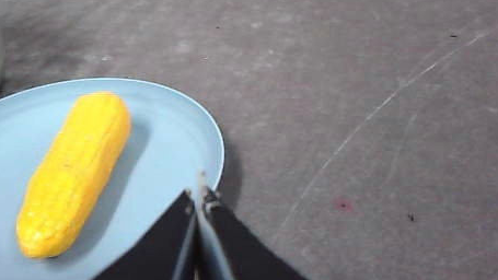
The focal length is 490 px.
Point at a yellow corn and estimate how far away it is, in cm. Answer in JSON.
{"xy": [71, 177], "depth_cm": 27.4}
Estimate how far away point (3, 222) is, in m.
0.291
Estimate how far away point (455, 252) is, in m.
0.259
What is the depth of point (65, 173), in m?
0.275
